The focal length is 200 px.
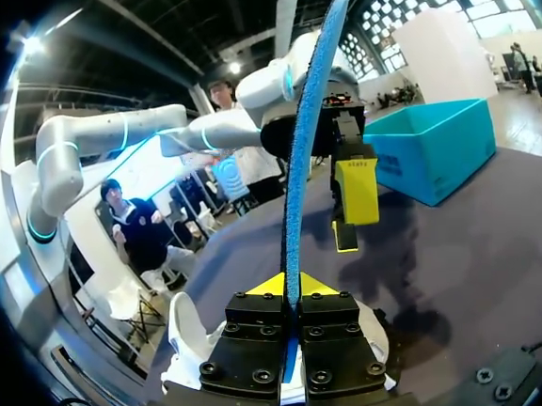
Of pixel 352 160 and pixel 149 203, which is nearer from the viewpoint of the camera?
pixel 352 160

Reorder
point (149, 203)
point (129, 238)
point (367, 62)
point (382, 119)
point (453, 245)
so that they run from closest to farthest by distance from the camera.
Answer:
point (453, 245) < point (382, 119) < point (129, 238) < point (149, 203) < point (367, 62)

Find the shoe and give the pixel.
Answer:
[191, 341]

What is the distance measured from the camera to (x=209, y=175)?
15.427ft

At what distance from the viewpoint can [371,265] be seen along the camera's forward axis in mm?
260

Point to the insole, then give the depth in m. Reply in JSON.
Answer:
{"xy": [309, 130], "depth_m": 0.065}

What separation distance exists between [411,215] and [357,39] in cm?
848.4

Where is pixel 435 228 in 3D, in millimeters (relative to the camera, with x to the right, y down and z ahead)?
(255, 42, 230)

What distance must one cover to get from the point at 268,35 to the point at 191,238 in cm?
637.9

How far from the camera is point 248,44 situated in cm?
491.8

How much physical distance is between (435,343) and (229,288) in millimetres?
405

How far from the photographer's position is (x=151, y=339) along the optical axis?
1574 millimetres

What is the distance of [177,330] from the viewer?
0.107m

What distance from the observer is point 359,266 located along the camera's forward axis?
0.274m

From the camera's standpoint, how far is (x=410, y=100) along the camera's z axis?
16.148 feet

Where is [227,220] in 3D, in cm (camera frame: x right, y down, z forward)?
(-98.7, 38.9, 437.6)

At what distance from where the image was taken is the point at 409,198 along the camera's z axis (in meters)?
0.336

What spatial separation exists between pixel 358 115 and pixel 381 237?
24.0cm
